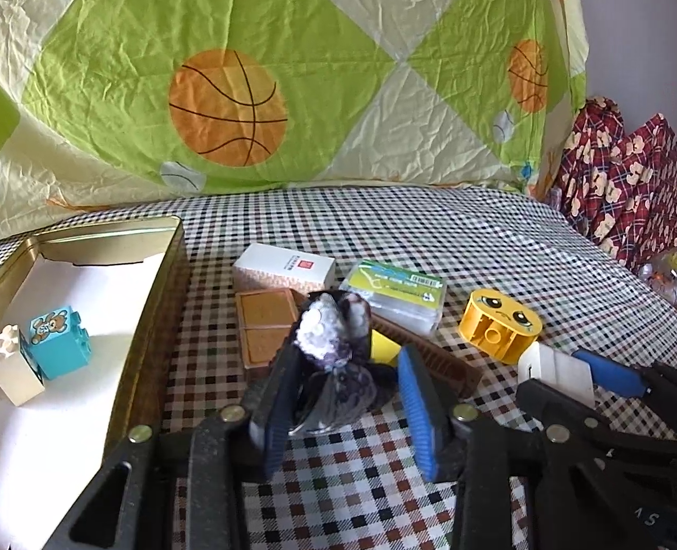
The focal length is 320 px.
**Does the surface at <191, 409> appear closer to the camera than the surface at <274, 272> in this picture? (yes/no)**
yes

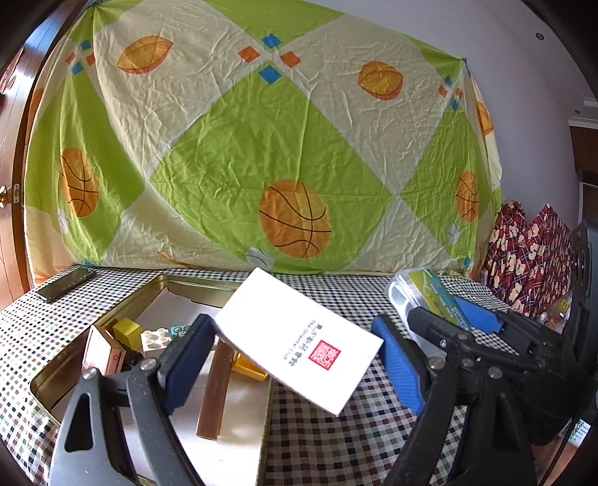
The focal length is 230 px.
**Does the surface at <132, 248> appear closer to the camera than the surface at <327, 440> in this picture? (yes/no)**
no

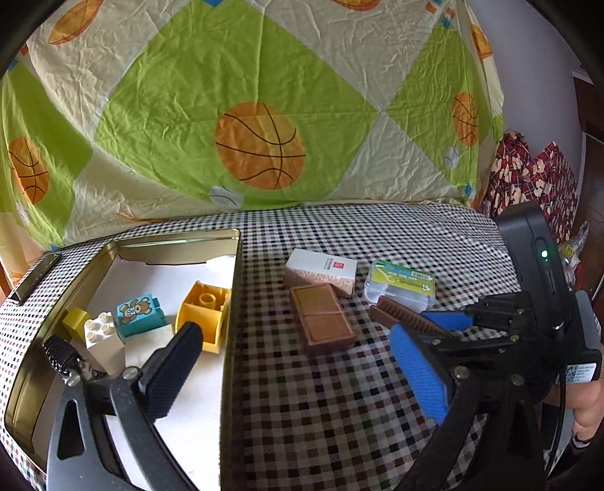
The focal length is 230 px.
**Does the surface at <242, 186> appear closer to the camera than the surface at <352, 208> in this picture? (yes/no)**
yes

